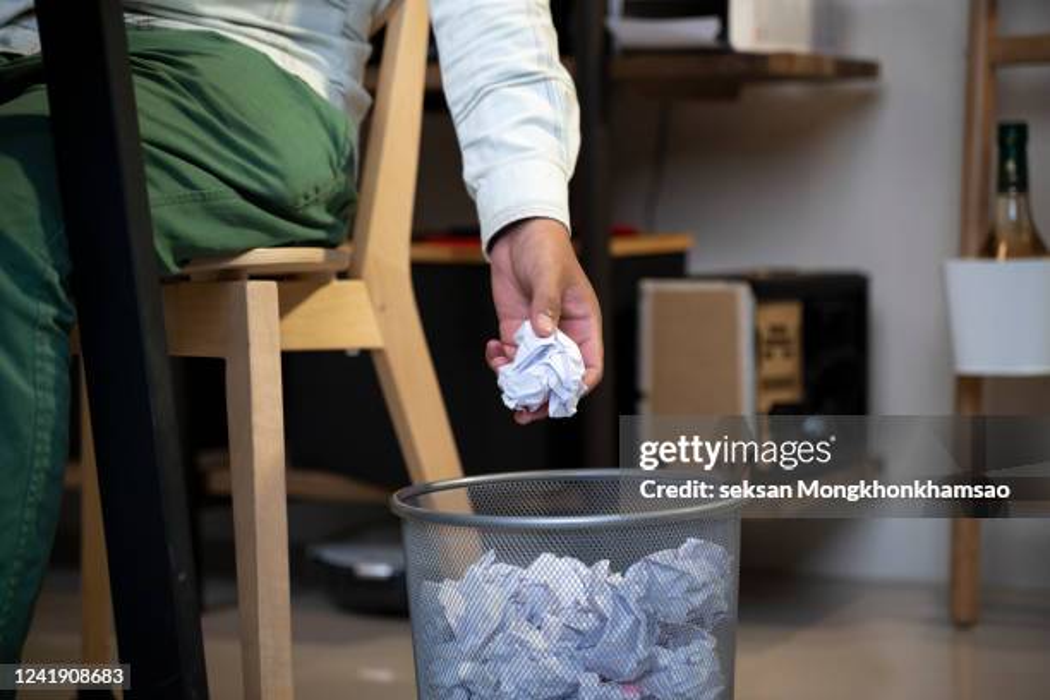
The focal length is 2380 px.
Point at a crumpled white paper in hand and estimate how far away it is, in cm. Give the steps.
Location: (543, 374)
Endpoints: (522, 325), (565, 417)
Apparent size = √((565 - 522)² + (417 - 325)²) = 102 px
Actual size ≈ 7.8 cm
Depth = focal length × actual size / apparent size = 2380 × 7.8 / 102 = 182.0 cm
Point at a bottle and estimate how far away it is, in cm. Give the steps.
Location: (1013, 201)
Endpoints: (1013, 122), (1013, 258)
Apparent size = 258 - 122 = 136 px
Actual size ≈ 16.1 cm
Depth = focal length × actual size / apparent size = 2380 × 16.1 / 136 = 281.8 cm
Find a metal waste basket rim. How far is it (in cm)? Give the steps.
Location: (555, 520)
Endpoints: (390, 503), (740, 500)
Apparent size = √((740 - 390)² + (503 - 500)²) = 350 px
Actual size ≈ 27.0 cm
Depth = focal length × actual size / apparent size = 2380 × 27.0 / 350 = 183.6 cm
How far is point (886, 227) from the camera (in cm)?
319.4
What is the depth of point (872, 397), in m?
3.213
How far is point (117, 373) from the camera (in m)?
1.721
